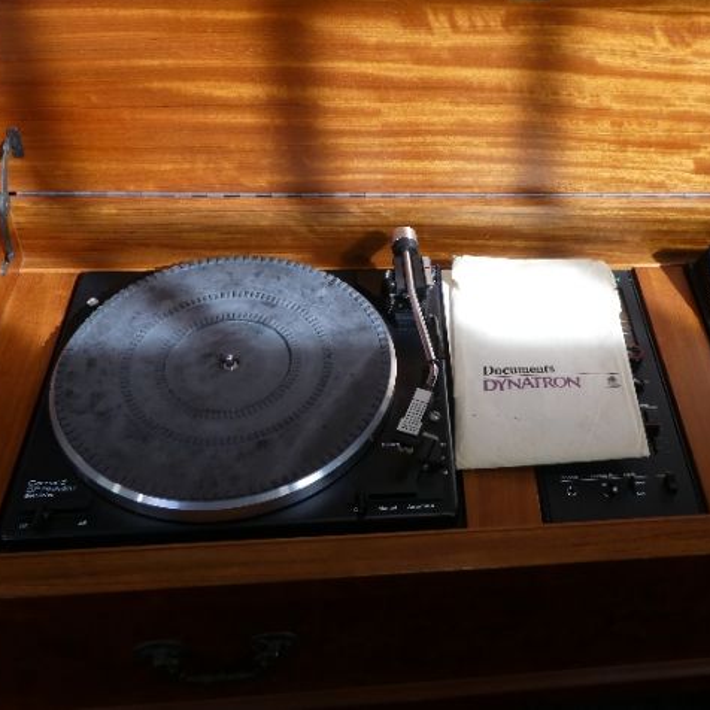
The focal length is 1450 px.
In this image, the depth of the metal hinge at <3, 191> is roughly 47.7 in.
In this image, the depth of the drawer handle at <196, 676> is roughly 42.0 in.
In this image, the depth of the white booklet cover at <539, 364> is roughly 47.8 in.
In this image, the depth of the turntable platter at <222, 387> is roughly 44.6 in.
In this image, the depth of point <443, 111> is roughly 49.4 in.
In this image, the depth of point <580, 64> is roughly 49.0 in.
